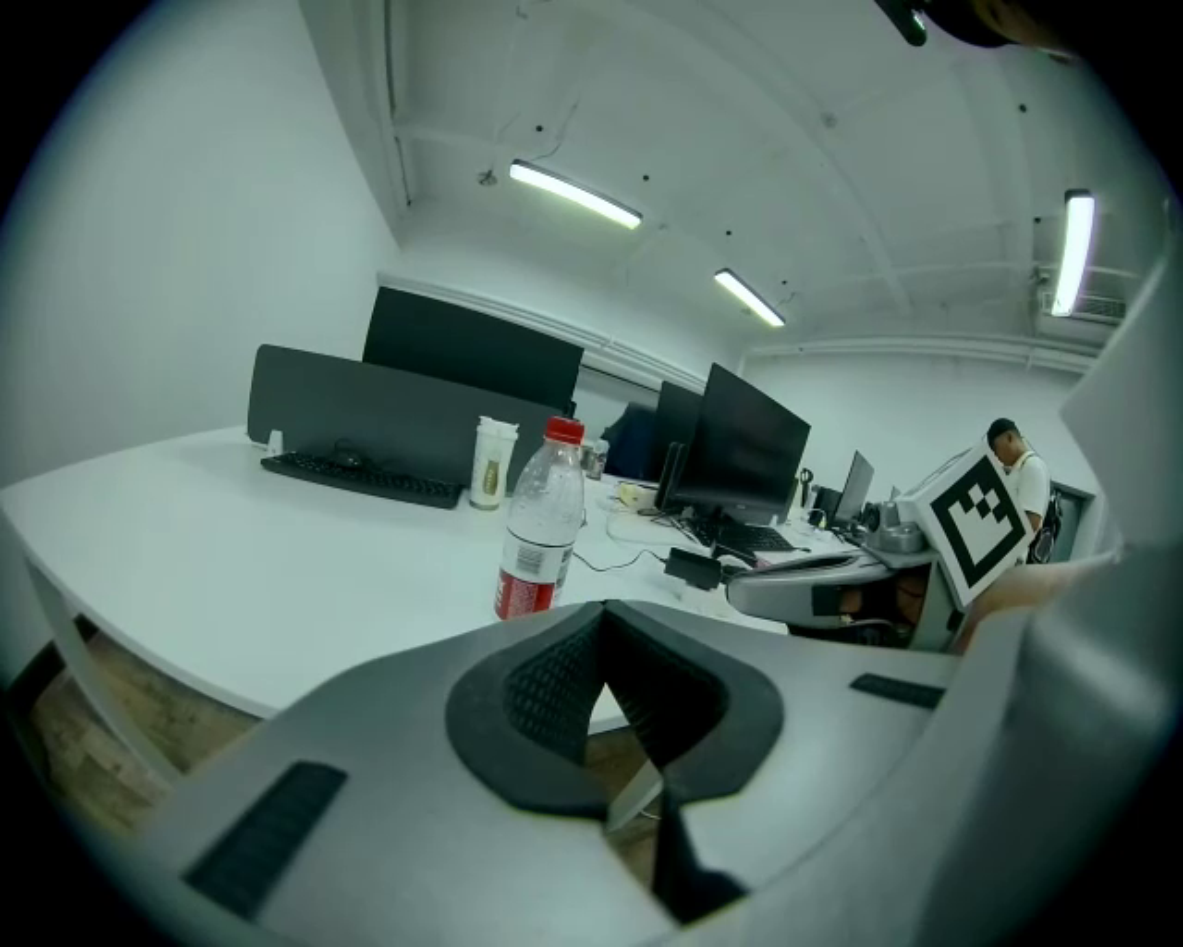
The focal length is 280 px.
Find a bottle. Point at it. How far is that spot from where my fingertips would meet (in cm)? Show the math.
Where the fingertips would meet: pixel (613, 595), depth ≈ 11.0 cm
Bottle: pixel (540, 524), depth ≈ 22.1 cm
Ahead = object depth − fingertip depth = 22.1 − 11.0 = 11.1 cm
Right of the fingertips ≈ -5.2 cm
Down from the fingertips ≈ -0.7 cm
Distance = √(ahead² + right² + down²) = √(11.1² + (-5.2)² + (-0.7)²) = 12.3 cm
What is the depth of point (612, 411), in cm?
388.4
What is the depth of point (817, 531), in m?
1.22
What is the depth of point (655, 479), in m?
1.05
